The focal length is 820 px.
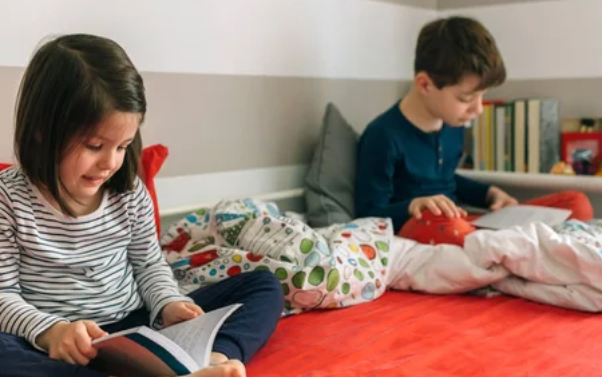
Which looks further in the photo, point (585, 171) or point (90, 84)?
point (585, 171)

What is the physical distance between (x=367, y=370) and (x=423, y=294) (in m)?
0.56

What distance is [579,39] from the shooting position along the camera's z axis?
2512 millimetres

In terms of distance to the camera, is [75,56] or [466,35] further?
[466,35]

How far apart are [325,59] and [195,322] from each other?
130 cm

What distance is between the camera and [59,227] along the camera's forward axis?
1.38 m

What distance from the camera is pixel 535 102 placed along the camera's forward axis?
2450mm

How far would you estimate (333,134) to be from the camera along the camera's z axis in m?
2.29

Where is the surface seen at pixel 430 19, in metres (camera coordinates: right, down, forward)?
(0.44, -0.58, 2.81)

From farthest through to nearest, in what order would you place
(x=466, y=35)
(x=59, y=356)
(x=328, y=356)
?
1. (x=466, y=35)
2. (x=328, y=356)
3. (x=59, y=356)

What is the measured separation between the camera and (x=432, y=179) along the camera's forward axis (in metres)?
2.27

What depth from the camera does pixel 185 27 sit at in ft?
6.42

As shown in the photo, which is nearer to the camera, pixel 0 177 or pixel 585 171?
pixel 0 177

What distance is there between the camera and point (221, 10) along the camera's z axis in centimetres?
205

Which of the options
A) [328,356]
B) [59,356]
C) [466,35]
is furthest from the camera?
[466,35]

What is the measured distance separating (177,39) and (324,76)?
59cm

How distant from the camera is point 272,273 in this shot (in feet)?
5.27

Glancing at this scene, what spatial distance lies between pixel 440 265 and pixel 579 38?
42.0 inches

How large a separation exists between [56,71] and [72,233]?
0.28 meters

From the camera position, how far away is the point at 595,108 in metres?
2.50

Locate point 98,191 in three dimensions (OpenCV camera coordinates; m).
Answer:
(-0.36, 0.01, 1.46)

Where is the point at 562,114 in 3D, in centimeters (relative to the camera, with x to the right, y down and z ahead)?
(80, -23, 256)

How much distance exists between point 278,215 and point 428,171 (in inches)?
22.3
